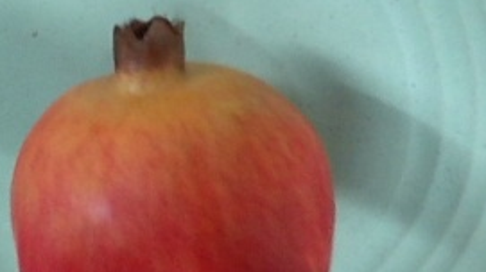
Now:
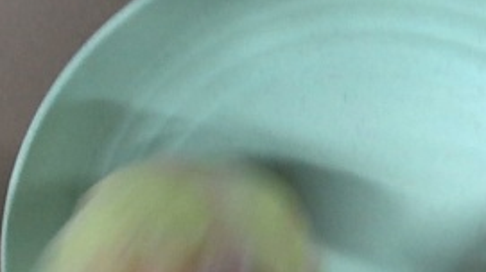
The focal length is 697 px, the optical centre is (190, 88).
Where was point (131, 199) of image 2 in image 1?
moved
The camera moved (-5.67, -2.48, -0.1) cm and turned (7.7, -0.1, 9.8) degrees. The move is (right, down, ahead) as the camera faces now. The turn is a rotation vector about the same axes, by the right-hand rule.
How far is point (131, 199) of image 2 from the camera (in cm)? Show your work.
Same point in image 1: it moved, so can't triangulate
Depth by eye: about 17.7 cm
